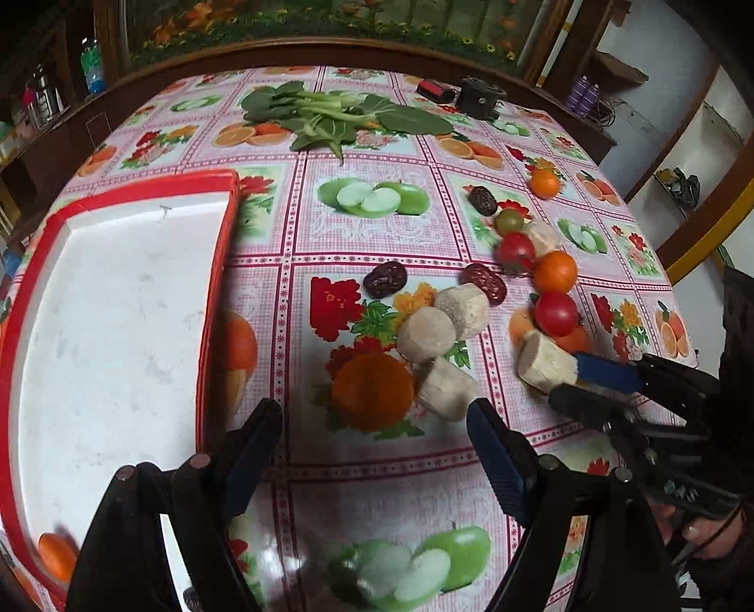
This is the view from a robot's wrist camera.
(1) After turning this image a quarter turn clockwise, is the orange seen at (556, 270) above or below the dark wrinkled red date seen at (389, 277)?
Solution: Below
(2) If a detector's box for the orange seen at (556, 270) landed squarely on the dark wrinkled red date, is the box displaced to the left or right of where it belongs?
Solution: Left
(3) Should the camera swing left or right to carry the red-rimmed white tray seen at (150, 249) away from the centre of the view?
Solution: Right
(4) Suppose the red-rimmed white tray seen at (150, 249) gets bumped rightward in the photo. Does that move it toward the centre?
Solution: Yes
